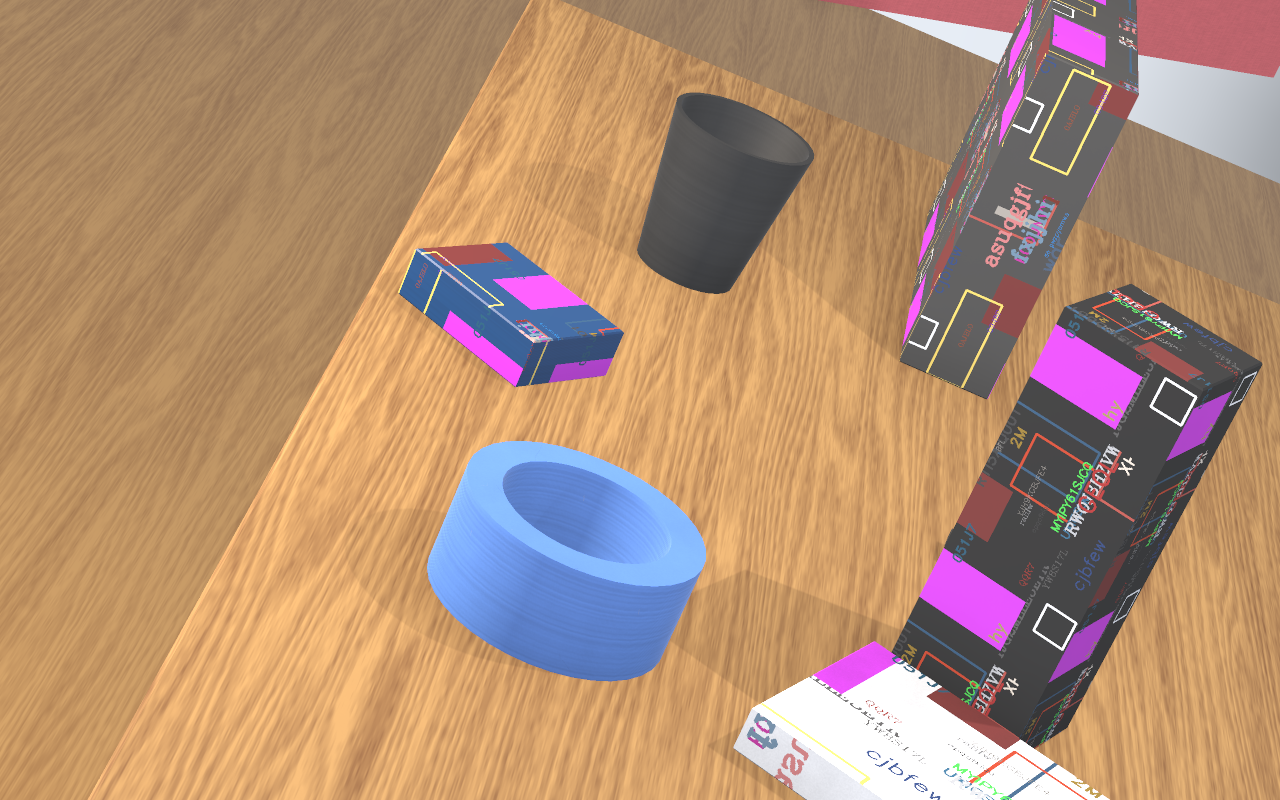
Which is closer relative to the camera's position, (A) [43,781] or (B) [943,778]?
(B) [943,778]

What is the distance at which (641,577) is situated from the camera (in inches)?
47.35

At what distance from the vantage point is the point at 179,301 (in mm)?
3556

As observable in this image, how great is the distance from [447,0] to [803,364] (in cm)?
343.0

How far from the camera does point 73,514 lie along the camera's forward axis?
9.939 feet

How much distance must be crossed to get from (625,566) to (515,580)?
4.6cm

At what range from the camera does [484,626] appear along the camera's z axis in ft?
3.959

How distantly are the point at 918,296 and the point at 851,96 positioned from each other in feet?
12.073

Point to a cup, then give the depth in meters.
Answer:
(718,190), 1.601 meters

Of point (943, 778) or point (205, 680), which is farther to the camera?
point (943, 778)

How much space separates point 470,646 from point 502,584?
0.028 meters

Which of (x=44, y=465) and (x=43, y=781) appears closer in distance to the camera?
(x=43, y=781)

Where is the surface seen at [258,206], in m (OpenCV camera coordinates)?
(-0.503, -0.255, 3.895)

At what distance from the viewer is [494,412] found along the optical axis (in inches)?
55.13

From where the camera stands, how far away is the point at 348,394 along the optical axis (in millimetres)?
1357

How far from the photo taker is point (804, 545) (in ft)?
4.606

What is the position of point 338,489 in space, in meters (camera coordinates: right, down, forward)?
(-0.130, 0.039, 1.273)

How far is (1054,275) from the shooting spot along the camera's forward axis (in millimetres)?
1898
